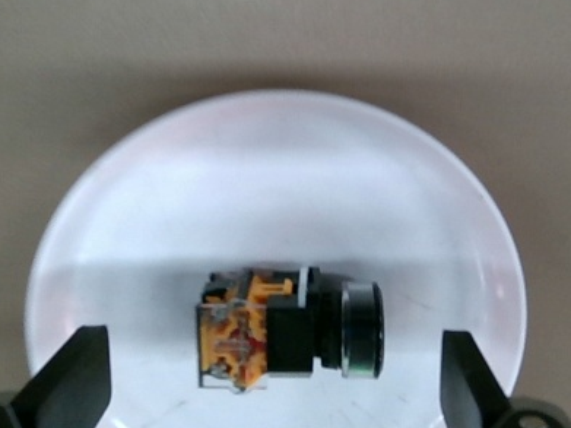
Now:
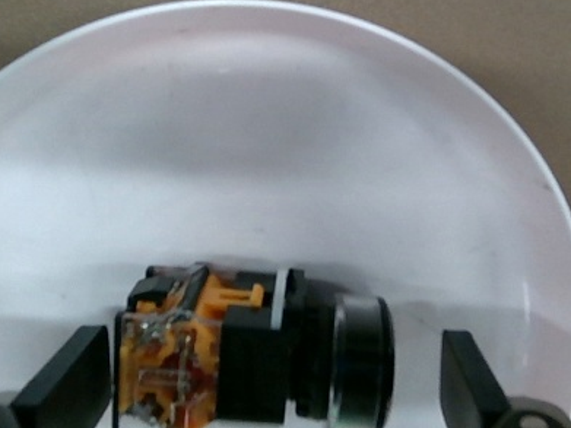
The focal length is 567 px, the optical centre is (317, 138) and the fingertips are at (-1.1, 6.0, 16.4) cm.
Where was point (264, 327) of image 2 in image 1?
[294, 307]
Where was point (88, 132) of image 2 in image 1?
[163, 183]
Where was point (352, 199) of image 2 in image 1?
[348, 213]
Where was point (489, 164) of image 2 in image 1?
[441, 180]
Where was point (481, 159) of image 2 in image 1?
[435, 177]
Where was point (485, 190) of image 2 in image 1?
[441, 199]
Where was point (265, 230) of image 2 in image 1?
[289, 240]
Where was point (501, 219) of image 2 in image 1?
[454, 217]
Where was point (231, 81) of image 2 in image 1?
[257, 142]
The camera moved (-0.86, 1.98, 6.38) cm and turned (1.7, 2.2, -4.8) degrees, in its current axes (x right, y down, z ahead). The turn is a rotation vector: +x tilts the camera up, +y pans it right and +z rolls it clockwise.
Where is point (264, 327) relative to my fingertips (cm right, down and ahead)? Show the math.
Same point in image 1: (294, 307)
Lens distortion: small
Without the rotation = (294, 307) rotated by (-1.7, -2.2, 4.8) degrees = (257, 322)
Parallax in x = 257 - 264 = -7 px, too small to triangulate
Estimated depth ≈ 13.6 cm
Right of the camera = (x - centre x) · depth / focal length = (264 - 317) · 13.6 / 567 = -1.3 cm
Down from the camera = (y - centre y) · depth / focal length = (327 - 138) · 13.6 / 567 = 4.5 cm
From the fingertips = (right, down, depth) - fingertips = (-1.3, 4.5, 13.6) - (-1.1, 6.0, 16.4) = (-0.2, -1.5, -2.8) cm
Would closing now pinch that exact spot? maybe
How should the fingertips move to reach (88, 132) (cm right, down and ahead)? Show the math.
Same point in image 1: (163, 183)
Lens distortion: small
Without the rotation = (163, 183) rotated by (-1.7, -2.2, 4.8) degrees = (135, 186)
Parallax in y = 186 - 132 = 54 px
Pixels from centre = 186 - 138 = 48 px
Depth = (focal length · move down - pixels from centre · move ahead) / parallax = (567 · 1.98 - 48 · 6.38) / 54 = (1122.66 - 306.24) / 54 = 816.42 / 54 = 15.1 cm
Right of the camera = (x - centre x) · depth / focal length = (88 - 317) · 15.1 / 567 = -6.1 cm
Down from the camera = (y - centre y) · depth / focal length = (132 - 138) · 15.1 / 567 = -0.2 cm
From the fingertips = (right, down, depth) - fingertips = (-6.1, -0.2, 15.1) - (-1.1, 6.0, 16.4) = (-5.0, -6.2, -1.3) cm
Would closing now pinch that exact spot? no
